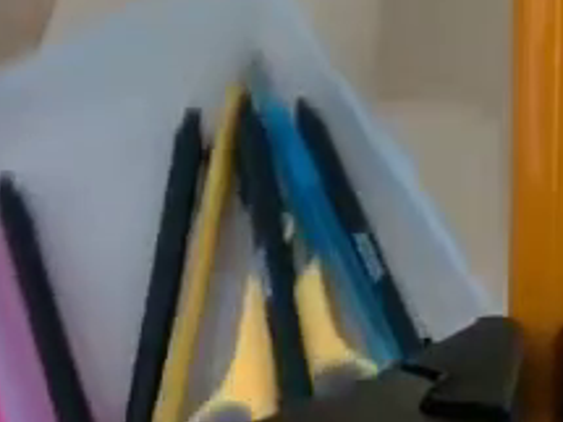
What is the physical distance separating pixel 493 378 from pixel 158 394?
0.648 ft

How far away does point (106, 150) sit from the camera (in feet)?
1.075

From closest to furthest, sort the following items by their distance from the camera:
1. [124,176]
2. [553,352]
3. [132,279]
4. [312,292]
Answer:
[553,352] < [312,292] < [132,279] < [124,176]

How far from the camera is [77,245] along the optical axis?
1.016 ft

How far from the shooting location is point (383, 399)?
7.3 cm

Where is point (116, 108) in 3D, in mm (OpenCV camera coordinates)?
(-59, -38, 329)

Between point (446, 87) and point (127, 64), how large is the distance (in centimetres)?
11.7

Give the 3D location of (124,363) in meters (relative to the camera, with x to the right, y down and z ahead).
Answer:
(-0.048, 0.048, 0.281)

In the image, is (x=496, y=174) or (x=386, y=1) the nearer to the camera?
(x=496, y=174)

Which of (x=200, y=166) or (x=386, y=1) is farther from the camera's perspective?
(x=386, y=1)

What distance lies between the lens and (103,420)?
0.272m

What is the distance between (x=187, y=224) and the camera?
0.976 ft

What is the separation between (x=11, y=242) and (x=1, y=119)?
44 millimetres

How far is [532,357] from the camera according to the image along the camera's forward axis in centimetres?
9.1

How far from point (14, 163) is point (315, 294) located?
5.02 inches

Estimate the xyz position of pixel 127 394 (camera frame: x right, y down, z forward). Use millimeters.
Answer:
(-46, 57, 274)

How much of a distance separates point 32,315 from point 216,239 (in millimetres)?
62

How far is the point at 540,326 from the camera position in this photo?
0.295 ft

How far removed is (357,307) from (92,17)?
0.183 m

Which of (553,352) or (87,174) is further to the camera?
(87,174)

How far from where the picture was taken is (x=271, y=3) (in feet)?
1.021

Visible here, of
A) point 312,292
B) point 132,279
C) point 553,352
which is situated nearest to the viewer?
point 553,352

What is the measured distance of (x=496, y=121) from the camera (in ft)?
0.976
